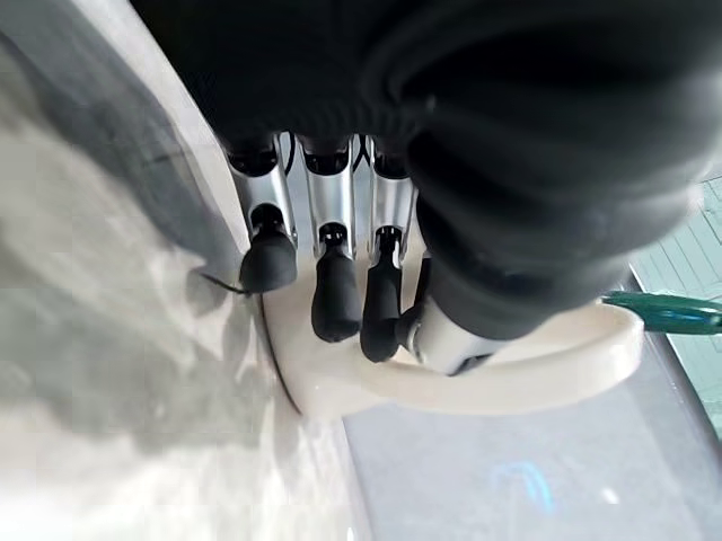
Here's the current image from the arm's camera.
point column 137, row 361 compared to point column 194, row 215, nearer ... point column 137, row 361
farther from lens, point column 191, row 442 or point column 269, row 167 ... point column 269, row 167
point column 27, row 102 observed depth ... 66 mm
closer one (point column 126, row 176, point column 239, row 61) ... point column 239, row 61
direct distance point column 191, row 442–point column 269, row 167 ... 88 mm
